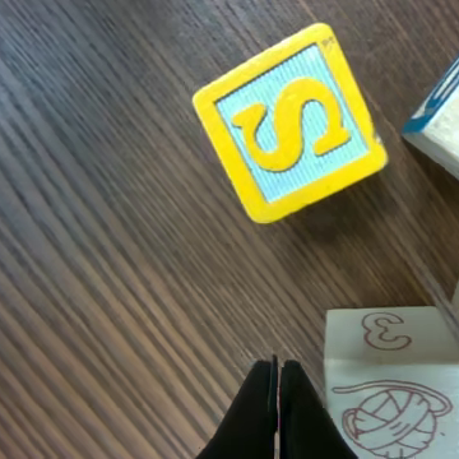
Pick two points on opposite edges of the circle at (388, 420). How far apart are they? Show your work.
Real span ≈ 2.0 cm
Endpoints: (342, 420), (436, 420)
Span in the image = 436 - 342 = 94 px
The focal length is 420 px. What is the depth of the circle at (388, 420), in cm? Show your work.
Distance from the camera = focal length × real span / span in the image = 420 × 2.0 / 94 = 8.9 cm
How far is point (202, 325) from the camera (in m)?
0.125
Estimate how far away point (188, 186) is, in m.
0.117
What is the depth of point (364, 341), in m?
0.098
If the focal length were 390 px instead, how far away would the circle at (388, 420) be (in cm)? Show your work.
Distance from the camera = focal length × real span / span in the image = 390 × 2.0 / 94 = 8.3 cm
